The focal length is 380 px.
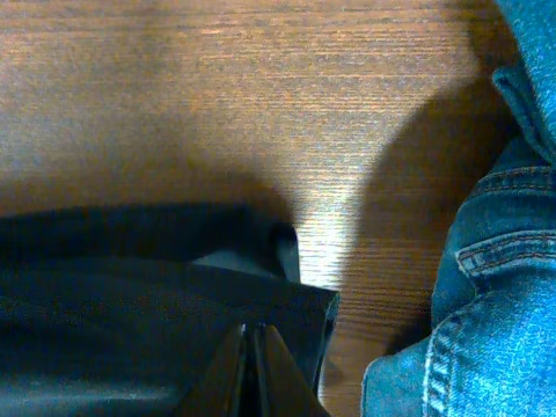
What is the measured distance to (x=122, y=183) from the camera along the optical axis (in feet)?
0.599

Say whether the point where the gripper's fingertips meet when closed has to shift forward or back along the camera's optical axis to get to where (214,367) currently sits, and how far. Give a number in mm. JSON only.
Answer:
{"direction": "back", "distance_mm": 26}

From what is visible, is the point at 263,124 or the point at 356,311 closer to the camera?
the point at 263,124

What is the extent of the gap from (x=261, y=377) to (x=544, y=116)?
12.6 centimetres

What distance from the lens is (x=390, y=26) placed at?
0.540ft

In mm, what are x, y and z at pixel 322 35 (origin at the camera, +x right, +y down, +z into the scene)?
(19, -75, 165)

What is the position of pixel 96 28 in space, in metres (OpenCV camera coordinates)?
(-0.081, -0.081, 0.161)

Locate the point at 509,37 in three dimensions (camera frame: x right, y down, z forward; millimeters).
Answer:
(98, -73, 167)

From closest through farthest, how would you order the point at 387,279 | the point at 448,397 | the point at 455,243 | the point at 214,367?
the point at 214,367 → the point at 448,397 → the point at 455,243 → the point at 387,279

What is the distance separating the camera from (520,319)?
5.23 inches

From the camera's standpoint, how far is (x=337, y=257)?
197mm

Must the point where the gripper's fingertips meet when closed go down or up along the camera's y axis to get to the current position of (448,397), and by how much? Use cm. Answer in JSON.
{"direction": "down", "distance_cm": 3.5}

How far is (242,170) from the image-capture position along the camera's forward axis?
0.597 ft

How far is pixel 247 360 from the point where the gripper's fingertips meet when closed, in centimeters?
1.8

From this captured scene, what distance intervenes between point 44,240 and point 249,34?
14.8 cm

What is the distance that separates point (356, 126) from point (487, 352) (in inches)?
4.09

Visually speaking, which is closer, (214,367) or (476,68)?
(214,367)

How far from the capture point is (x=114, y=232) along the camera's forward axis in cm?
19.0

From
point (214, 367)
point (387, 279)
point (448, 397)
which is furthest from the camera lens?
point (387, 279)

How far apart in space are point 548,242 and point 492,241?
0.018 metres

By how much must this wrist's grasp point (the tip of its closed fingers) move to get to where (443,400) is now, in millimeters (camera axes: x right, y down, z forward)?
(69, 37, 50)

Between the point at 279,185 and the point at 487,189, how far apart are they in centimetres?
8.9

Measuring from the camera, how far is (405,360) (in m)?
0.160

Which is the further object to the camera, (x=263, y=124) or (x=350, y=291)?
(x=350, y=291)

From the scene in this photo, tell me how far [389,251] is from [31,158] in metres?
0.186

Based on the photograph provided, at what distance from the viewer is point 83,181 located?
0.182m

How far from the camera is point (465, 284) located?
0.163 m
